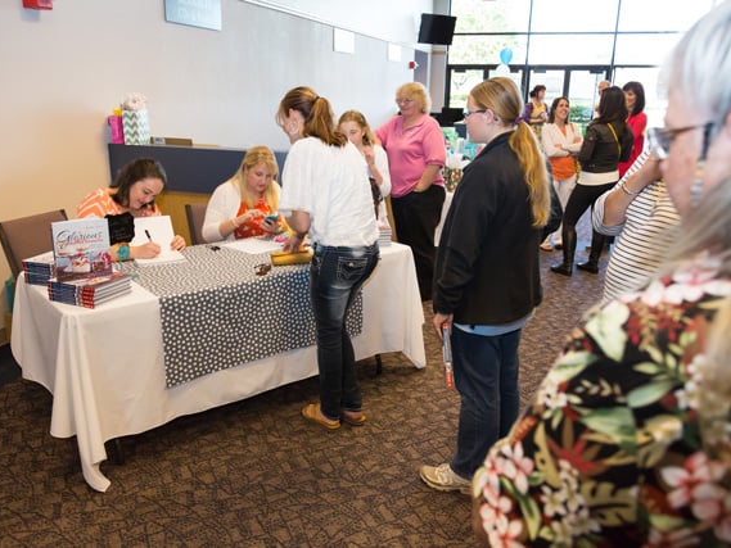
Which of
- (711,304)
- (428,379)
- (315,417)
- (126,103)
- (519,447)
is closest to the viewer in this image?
(711,304)

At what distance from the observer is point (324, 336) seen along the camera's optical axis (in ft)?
7.75

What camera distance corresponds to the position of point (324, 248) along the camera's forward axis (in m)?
2.21

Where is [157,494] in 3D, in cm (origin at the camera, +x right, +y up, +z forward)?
(-74, -79, 208)

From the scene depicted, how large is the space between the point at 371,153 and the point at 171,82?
6.15ft

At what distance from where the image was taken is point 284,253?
2587 millimetres

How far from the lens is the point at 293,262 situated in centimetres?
258

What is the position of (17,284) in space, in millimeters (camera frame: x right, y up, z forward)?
(-1415, -42, 2366)

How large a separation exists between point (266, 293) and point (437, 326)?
829mm

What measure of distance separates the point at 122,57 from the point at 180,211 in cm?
120

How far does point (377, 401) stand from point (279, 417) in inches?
19.2

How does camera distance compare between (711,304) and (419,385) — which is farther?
(419,385)

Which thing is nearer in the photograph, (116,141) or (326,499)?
(326,499)

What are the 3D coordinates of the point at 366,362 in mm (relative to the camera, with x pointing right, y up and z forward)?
(7, -493, 3252)

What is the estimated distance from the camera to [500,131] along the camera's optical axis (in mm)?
1819

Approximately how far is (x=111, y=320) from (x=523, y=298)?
4.59 feet

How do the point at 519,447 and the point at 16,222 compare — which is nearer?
the point at 519,447

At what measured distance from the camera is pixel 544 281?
4.82 metres

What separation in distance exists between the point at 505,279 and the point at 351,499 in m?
0.97

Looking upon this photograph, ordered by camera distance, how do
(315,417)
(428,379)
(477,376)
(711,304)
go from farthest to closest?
(428,379) → (315,417) → (477,376) → (711,304)

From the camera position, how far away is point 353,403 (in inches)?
101

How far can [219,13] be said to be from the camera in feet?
16.2

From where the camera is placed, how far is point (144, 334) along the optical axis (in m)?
2.11
